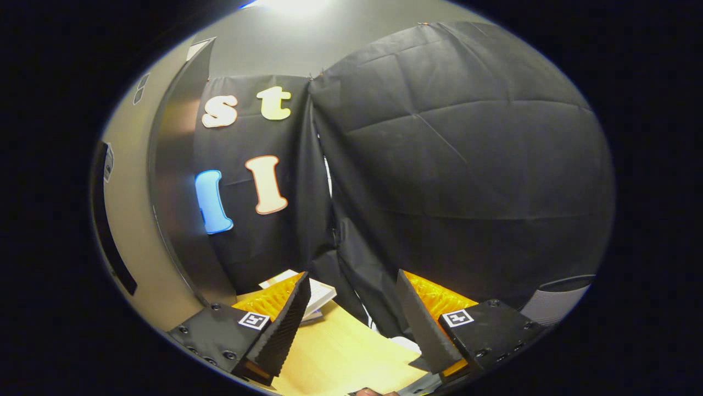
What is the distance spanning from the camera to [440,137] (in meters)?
0.414

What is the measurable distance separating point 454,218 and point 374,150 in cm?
38.0

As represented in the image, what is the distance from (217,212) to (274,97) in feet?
2.530

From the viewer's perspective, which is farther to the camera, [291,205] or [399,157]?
[291,205]

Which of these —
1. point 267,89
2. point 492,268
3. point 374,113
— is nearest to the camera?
point 492,268

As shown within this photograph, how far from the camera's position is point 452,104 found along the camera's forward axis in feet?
1.167

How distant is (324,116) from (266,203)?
23.41 inches

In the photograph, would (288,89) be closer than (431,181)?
No

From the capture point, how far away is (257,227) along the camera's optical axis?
724mm

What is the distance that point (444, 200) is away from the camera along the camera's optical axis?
0.448m

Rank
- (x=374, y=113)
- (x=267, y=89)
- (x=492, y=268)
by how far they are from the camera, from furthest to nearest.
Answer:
(x=267, y=89)
(x=374, y=113)
(x=492, y=268)

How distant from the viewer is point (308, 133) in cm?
91.8

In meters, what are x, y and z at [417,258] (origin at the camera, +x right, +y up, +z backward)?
(0.241, -0.234, -0.580)

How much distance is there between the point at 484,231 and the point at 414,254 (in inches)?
11.31

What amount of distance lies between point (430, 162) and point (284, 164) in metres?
0.700

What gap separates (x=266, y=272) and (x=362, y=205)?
1.995 ft

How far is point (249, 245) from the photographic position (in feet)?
2.243

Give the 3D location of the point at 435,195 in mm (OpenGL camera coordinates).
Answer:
(244, 22, -468)

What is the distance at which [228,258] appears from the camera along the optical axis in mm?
597

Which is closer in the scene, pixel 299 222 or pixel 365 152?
pixel 365 152

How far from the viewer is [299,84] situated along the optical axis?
0.860m

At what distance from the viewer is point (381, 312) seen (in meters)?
0.809

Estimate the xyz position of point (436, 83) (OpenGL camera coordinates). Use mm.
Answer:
(258, 409, -364)
